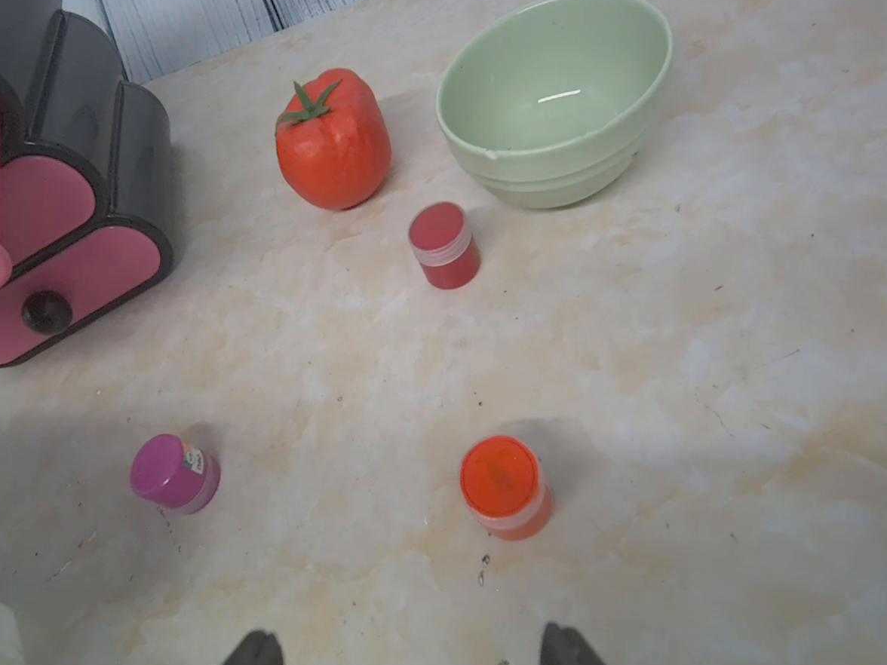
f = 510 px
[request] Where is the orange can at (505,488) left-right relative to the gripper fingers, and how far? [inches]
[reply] 1.3 inches right
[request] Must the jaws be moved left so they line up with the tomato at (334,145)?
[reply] yep
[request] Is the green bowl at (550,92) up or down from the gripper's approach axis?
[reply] up
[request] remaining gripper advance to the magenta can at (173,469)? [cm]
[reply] 13.8 centimetres
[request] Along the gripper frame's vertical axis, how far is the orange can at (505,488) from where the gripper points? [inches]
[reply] 1.6 inches down
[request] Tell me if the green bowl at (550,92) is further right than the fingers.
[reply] yep
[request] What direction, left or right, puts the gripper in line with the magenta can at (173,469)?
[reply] left
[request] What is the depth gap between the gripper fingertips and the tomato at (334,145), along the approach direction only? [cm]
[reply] 25.4 centimetres
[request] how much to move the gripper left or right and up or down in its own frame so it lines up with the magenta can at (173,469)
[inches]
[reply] 4.8 inches left and 3.0 inches down
